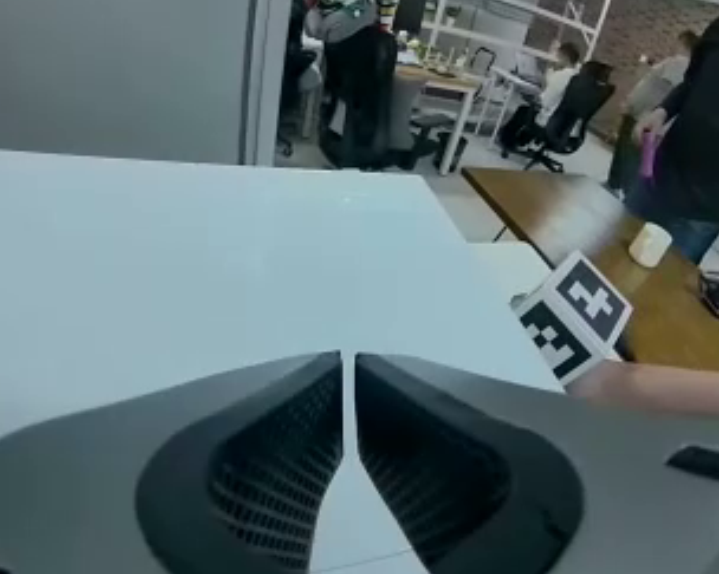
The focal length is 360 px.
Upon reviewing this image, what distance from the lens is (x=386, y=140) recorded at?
5.279 feet

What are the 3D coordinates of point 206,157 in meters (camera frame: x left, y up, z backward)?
(0.261, 0.207, -0.546)

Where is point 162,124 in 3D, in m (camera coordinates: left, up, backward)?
(0.319, 0.240, -0.481)

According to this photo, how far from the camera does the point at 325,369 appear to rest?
0.103m

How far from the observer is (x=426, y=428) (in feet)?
0.272

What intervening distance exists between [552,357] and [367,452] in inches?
6.68

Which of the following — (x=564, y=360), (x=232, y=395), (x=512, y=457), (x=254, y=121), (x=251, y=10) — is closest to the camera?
(x=512, y=457)

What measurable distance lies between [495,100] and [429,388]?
3450 millimetres

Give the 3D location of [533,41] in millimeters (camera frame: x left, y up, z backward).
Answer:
(-1808, 2345, -2771)

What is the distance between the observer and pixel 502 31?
2544 mm

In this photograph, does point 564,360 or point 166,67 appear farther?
point 166,67

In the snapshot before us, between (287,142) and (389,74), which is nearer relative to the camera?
(389,74)

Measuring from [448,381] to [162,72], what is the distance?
568mm

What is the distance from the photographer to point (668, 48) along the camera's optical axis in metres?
2.420

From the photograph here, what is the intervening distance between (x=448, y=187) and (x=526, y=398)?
7.556 feet

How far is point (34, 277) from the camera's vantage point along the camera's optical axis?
0.642 feet

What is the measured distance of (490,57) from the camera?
2584mm

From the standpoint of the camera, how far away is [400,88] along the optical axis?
4.982 ft

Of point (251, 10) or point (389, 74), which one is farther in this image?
point (389, 74)

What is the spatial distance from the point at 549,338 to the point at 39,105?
70.4 centimetres

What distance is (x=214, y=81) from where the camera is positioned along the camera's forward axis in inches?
18.14

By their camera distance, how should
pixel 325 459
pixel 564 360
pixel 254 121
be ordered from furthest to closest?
1. pixel 254 121
2. pixel 564 360
3. pixel 325 459

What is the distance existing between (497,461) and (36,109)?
0.680 m
